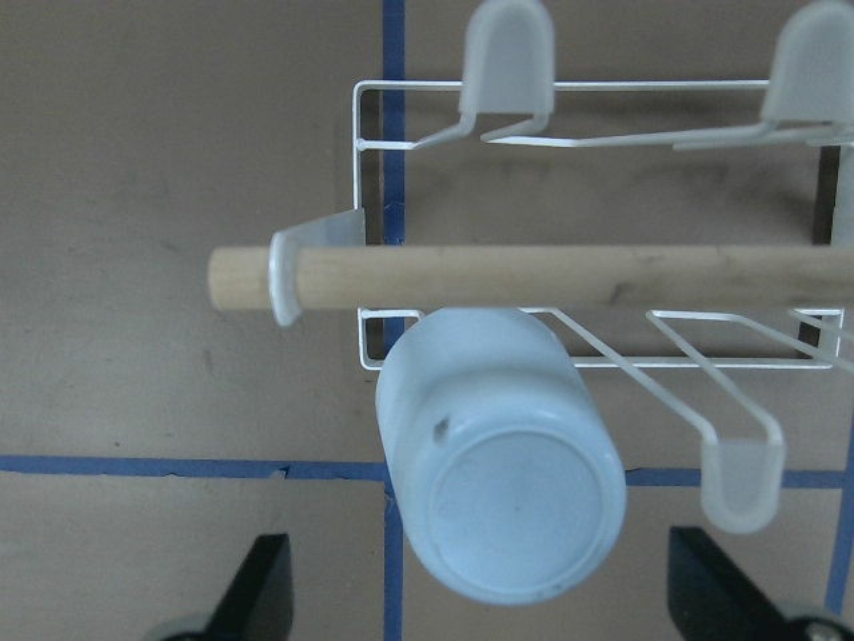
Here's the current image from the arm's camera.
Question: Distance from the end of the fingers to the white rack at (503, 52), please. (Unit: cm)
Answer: About 11.8 centimeters.

